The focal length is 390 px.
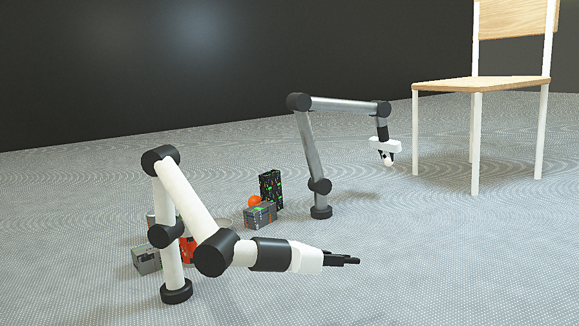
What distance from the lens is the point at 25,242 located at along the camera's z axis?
1.559 m

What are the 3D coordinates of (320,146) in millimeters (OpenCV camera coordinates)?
(228, -120, 2844)

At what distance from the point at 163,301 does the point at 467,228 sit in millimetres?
1020

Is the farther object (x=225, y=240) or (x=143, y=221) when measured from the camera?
(x=143, y=221)

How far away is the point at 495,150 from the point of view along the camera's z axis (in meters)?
2.341

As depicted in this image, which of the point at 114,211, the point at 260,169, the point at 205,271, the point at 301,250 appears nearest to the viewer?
the point at 205,271

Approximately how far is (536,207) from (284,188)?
3.516ft

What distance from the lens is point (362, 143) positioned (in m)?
2.836

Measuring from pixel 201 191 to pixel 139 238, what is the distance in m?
0.556

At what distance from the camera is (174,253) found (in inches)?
41.06

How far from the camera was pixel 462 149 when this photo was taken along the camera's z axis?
95.27 inches

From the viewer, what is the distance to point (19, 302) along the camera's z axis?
3.708ft

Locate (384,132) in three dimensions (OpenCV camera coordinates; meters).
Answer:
(0.394, -0.128, 1.626)

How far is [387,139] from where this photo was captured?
1.643m

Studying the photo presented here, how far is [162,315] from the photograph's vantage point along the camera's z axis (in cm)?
101.1

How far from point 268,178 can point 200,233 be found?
84.8cm

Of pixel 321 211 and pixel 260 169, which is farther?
pixel 260 169
